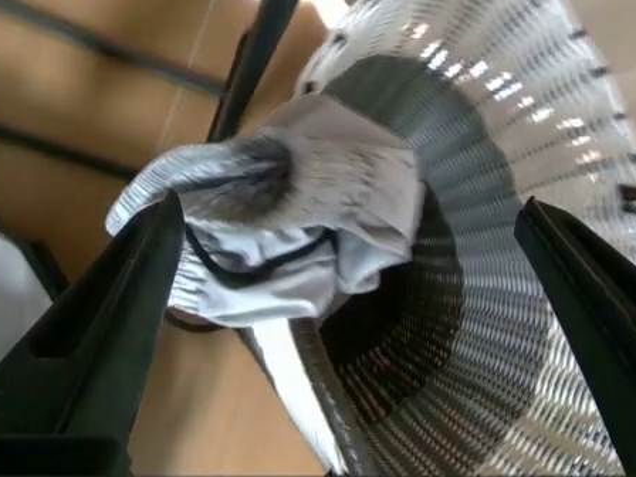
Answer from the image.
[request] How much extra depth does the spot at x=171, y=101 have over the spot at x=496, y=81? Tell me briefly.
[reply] Roughly 21.2 centimetres.
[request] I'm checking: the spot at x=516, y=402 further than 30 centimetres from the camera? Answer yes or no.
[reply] yes
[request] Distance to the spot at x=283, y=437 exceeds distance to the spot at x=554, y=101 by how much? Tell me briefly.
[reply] The spot at x=283, y=437 is farther by 31.9 centimetres.
